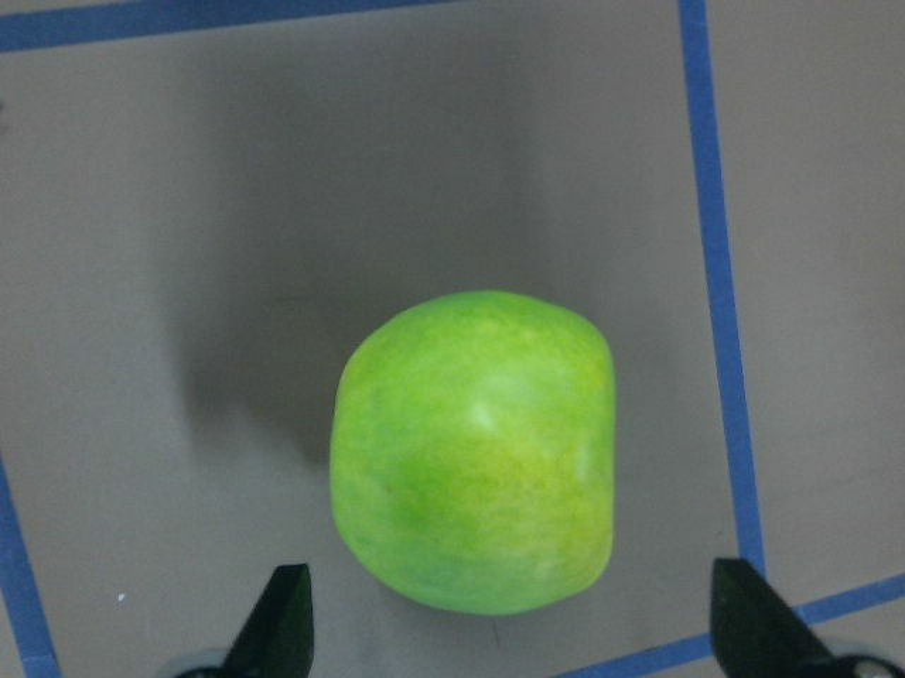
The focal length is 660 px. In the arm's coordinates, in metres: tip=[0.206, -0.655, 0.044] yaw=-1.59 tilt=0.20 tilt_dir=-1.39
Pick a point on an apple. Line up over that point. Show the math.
Apple: pixel (475, 415)
Where the gripper would land: (507, 576)
Offset right in the picture ≈ -0.008 m
Offset up in the picture ≈ 0.042 m
Picture right, in the arm's axes = (cos(yaw), sin(yaw)) = (cos(-1.59), sin(-1.59)) = (-0.019, -1.000)
Picture up, in the arm's axes = (-sin(yaw), cos(yaw)) = (1.000, -0.019)
Move = offset right × picture right + offset up × picture up = -0.008 × (-0.019, -1.000) + 0.042 × (1.000, -0.019) = (0.042, 0.007) m
Target = tip + move = (0.206, -0.655) + (0.042, 0.007) = (0.248, -0.648) m
Length of the move = √(0.042² + 0.007²) = 0.043 m
Lined up to begin with (within 0.02 m)? 0.043 ≥ 0.02, so no
